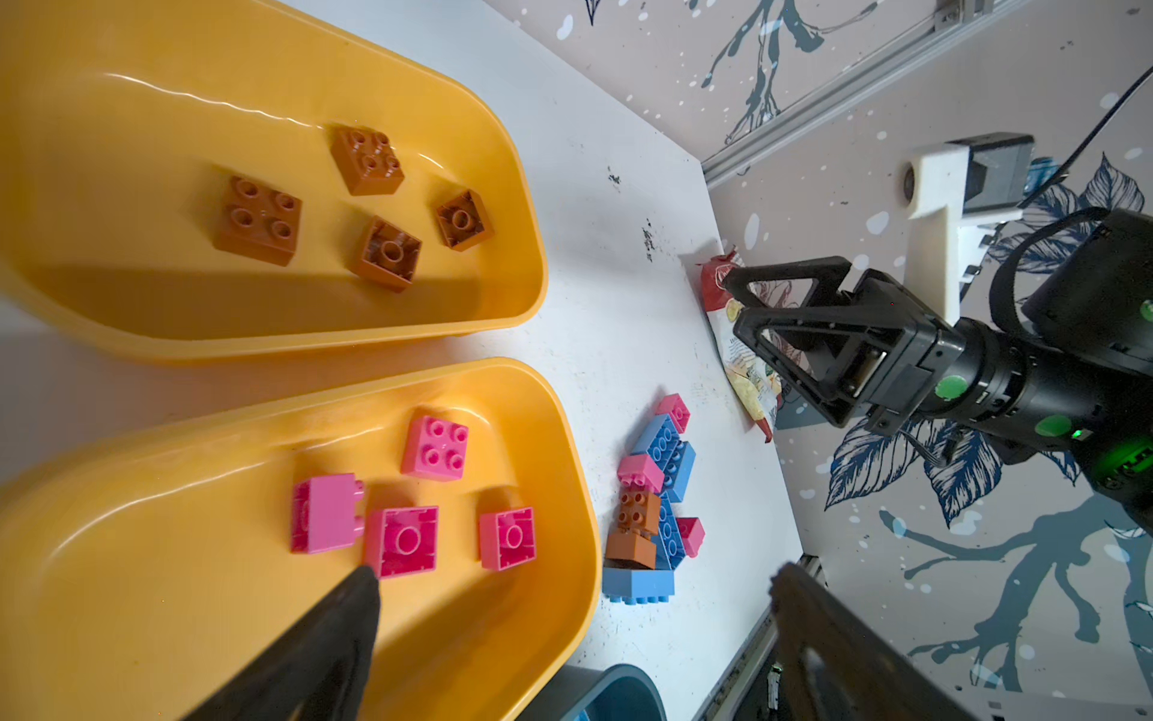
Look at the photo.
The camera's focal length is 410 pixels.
Give the 3D distance separating the studded pink cube at (438, 439) and the pink lego at (326, 521).
Answer: They're about 7.3 cm apart.
What width must the gripper clear to close on the studded pink cube at (438, 439)?
Answer: 3.4 cm
Now determine: the pink lego at (326, 521) or the studded pink cube at (438, 439), which is farther from the camera?
Answer: The studded pink cube is farther.
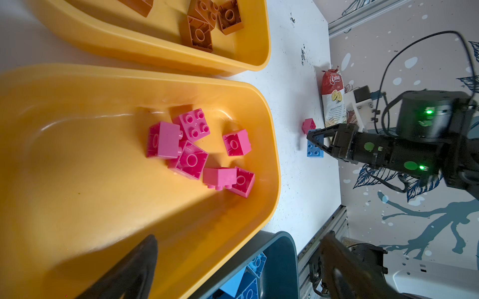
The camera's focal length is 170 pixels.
Give the 3D distance separating the pink lego at (237, 141) and the pink brick at (218, 178).
Answer: They're about 6.0 cm apart.
What width must the gripper clear to close on the pink lego at (237, 141)?
Answer: 3.7 cm
Now determine: the pink brick at (218, 178) or the pink lego at (237, 141), which is farther from the camera?
Answer: The pink lego is farther.
